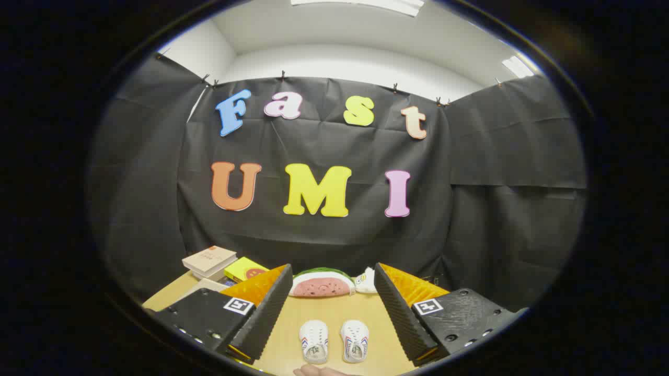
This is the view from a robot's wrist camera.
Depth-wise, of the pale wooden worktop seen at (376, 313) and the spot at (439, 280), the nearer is the pale wooden worktop seen at (376, 313).
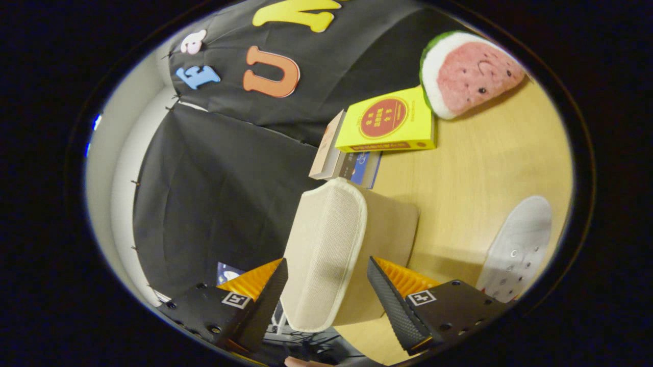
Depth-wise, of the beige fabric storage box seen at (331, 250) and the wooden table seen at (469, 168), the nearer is the beige fabric storage box.
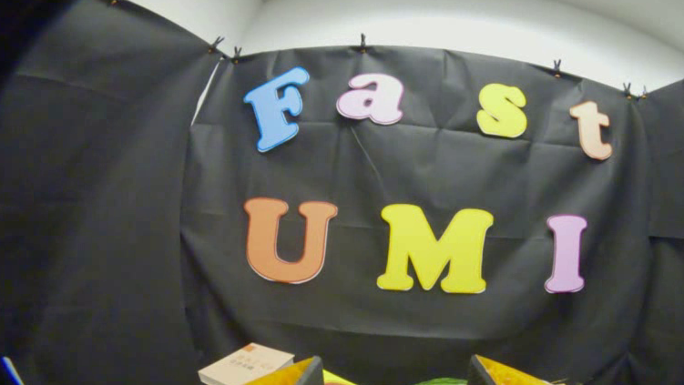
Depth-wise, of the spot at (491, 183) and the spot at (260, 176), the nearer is the spot at (491, 183).
